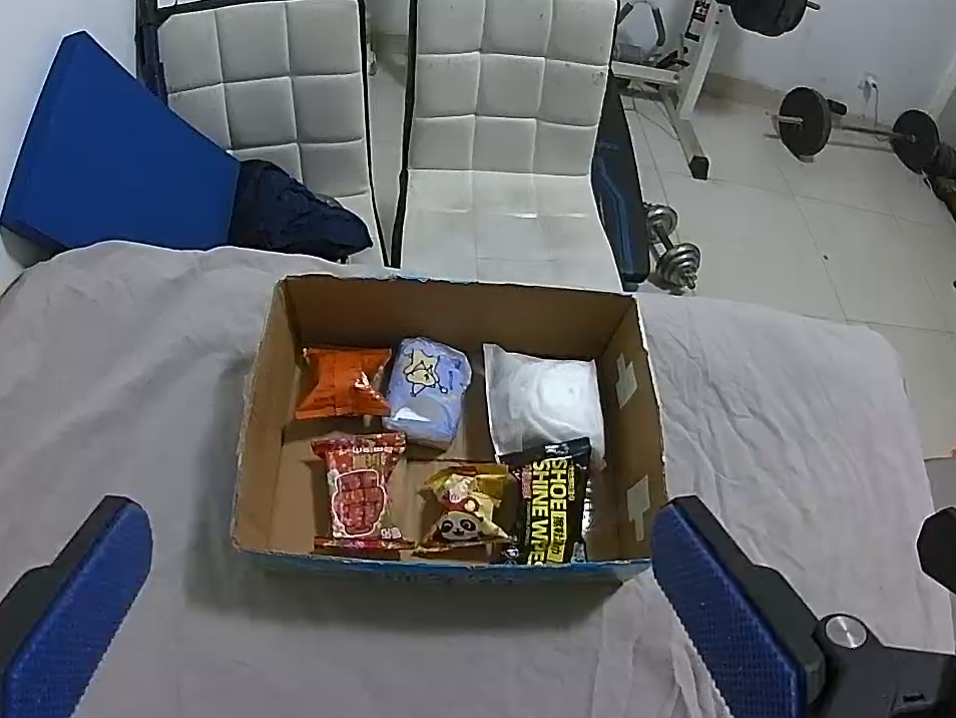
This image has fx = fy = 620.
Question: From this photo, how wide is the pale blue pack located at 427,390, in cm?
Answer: 7.3

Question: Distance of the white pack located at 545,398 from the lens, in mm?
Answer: 534

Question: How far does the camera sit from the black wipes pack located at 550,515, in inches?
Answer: 19.7

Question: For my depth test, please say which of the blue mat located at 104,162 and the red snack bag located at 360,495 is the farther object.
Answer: blue mat

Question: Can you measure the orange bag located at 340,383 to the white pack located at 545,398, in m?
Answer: 0.184

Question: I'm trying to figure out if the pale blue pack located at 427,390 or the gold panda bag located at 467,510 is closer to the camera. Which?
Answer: gold panda bag

